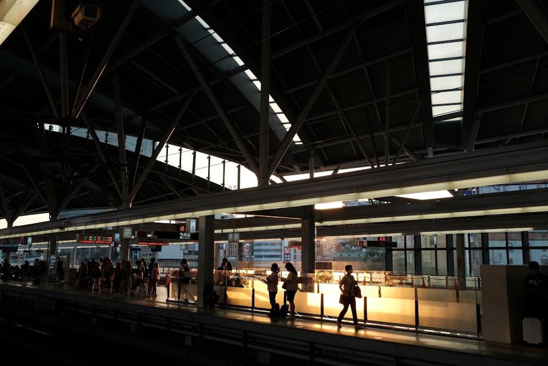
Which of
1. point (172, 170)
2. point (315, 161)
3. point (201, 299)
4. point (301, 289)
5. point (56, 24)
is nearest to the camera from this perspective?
point (56, 24)

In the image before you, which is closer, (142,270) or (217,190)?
(142,270)

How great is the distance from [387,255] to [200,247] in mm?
25099

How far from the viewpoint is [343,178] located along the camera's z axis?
12977mm

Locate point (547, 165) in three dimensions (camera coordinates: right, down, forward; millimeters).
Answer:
(5486, -351, 9180)

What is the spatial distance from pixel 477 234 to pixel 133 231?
999 inches

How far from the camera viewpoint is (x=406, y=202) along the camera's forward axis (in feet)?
68.7

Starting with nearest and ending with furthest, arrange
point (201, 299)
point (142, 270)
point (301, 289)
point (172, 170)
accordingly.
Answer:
1. point (301, 289)
2. point (201, 299)
3. point (142, 270)
4. point (172, 170)

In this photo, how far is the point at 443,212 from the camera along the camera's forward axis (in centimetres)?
2012

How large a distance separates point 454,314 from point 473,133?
13.9 m

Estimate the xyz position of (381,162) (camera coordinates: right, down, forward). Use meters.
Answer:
(7.12, -1.34, 30.28)

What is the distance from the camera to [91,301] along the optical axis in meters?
18.3

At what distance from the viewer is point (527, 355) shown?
26.1 feet

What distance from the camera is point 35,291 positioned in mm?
22531

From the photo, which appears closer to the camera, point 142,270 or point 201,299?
point 201,299

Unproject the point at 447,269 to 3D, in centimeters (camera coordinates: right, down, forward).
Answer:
(1318, 658, 3481)

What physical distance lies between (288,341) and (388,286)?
12.8 ft

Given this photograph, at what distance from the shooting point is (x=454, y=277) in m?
11.8

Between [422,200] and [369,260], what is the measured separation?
89.7 ft

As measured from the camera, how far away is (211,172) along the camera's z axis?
36.0 m

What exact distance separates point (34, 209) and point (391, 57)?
54194mm

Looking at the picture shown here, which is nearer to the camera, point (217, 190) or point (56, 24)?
point (56, 24)

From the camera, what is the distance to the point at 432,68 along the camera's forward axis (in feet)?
69.3
